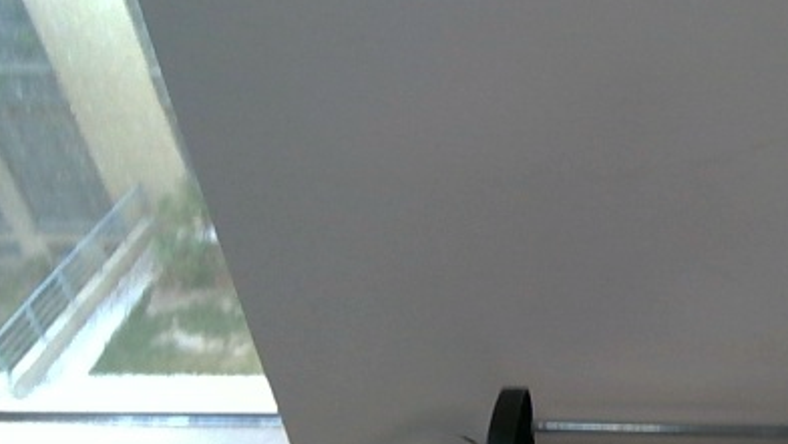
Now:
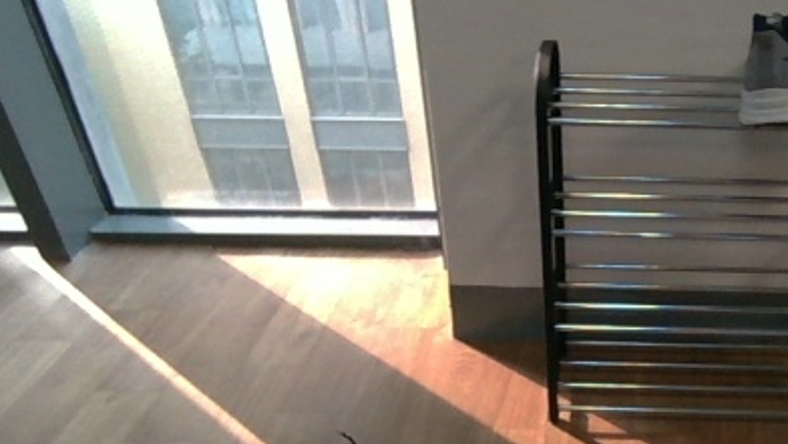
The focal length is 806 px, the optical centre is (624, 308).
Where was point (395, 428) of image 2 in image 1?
out of view
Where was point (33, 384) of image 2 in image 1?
out of view
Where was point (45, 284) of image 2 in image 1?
out of view
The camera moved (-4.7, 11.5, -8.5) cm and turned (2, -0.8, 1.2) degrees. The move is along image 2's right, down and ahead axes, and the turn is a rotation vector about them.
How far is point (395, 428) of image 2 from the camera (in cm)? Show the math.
Same point in image 1: out of view, so can't triangulate
Depth by eye ~ 117.5 cm
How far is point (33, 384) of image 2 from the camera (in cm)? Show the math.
Same point in image 1: out of view, so can't triangulate
Depth by eye ~ 124.7 cm
